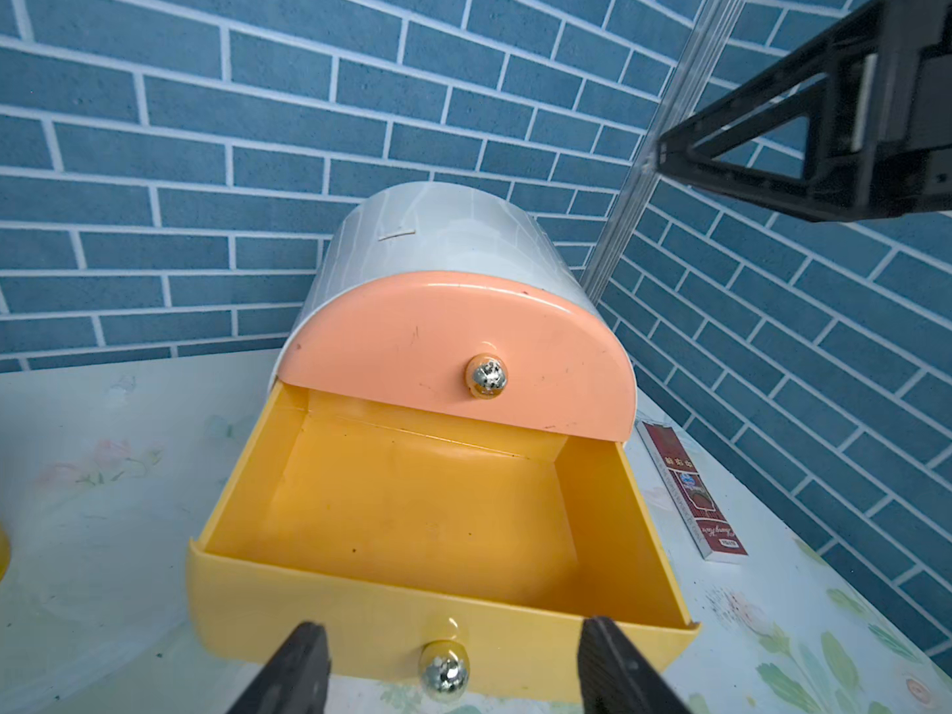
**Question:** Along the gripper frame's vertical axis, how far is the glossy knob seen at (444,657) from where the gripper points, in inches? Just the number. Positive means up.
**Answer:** -4.0

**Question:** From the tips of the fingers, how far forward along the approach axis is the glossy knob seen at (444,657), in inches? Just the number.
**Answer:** 2.3

